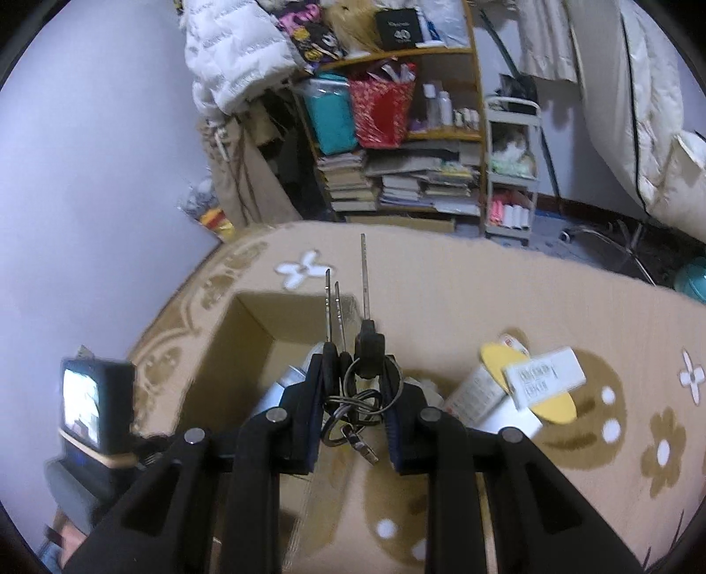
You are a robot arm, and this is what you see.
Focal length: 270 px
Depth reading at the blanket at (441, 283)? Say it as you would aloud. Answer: thirty-seven centimetres
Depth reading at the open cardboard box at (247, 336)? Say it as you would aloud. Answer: thirty centimetres
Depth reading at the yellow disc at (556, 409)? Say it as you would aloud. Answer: twenty-one centimetres
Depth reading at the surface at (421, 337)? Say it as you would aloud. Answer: thirty-two centimetres
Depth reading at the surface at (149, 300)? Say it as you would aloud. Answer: one hundred three centimetres
